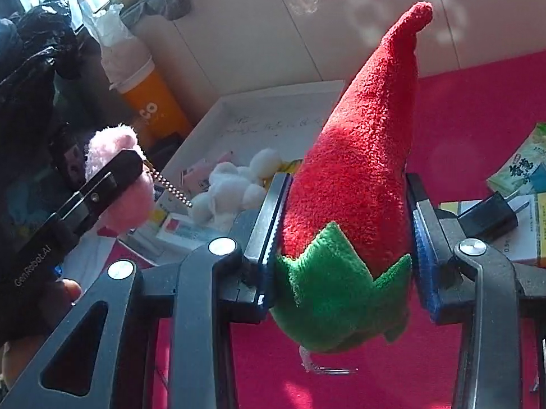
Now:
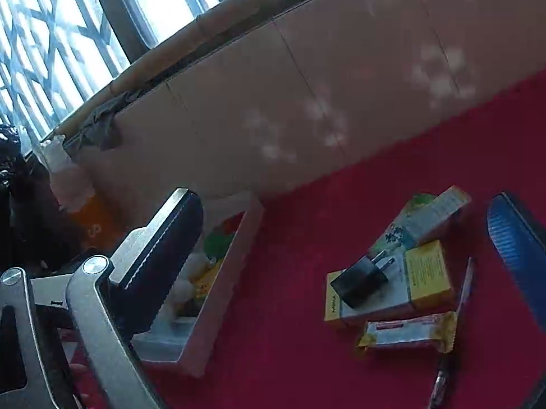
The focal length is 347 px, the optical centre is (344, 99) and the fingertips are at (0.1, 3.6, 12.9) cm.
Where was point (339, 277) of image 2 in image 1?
[470, 213]
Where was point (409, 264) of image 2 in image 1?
[542, 211]
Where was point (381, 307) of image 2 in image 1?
[506, 257]
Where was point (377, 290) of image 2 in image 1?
[505, 235]
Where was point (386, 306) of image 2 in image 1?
[512, 257]
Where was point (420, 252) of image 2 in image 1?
out of view
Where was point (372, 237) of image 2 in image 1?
[493, 164]
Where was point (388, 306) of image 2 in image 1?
[514, 257]
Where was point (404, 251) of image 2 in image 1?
[536, 192]
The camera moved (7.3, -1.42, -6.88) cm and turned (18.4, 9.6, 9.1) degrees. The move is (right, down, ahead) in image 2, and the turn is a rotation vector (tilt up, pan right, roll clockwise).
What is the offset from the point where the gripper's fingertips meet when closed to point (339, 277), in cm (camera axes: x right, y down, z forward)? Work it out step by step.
Same point in image 1: (470, 213)
Lens distortion: too large to triangulate
Depth by eye ≈ 27.8 cm
Right of the camera ≈ -0.5 cm
Down from the camera ≈ 15.8 cm
From the fingertips = (right, down, depth) − fingertips = (-0.5, 15.8, 27.8) − (0.1, 3.6, 12.9) = (-0.6, 12.2, 14.9) cm
Would the fingertips close on that exact spot? no
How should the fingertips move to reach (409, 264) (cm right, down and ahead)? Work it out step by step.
Same point in image 1: (542, 211)
Lens distortion: too large to triangulate
Depth by eye ≈ 28.0 cm
Right of the camera ≈ 5.8 cm
Down from the camera ≈ 14.7 cm
From the fingertips = (right, down, depth) − fingertips = (5.8, 14.7, 28.0) − (0.1, 3.6, 12.9) = (5.7, 11.1, 15.1) cm
Would the fingertips close on that exact spot? no
